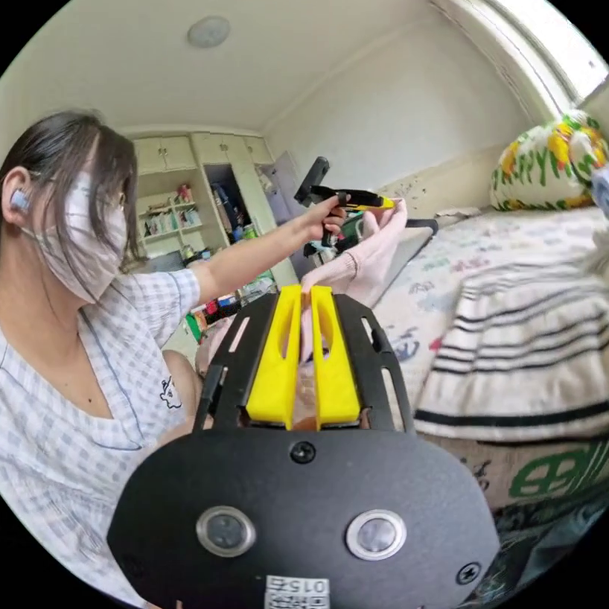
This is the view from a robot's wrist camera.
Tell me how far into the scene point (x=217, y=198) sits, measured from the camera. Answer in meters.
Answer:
About 2.388 meters.
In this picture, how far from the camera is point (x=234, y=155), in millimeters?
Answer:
About 2500 millimeters.
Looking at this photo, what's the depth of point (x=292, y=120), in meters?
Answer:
About 2.454 meters.
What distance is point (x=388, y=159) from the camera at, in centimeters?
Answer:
About 194.6 centimeters.
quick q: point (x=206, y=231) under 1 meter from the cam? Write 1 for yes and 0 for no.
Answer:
0
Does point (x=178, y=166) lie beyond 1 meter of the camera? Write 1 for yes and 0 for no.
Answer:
1
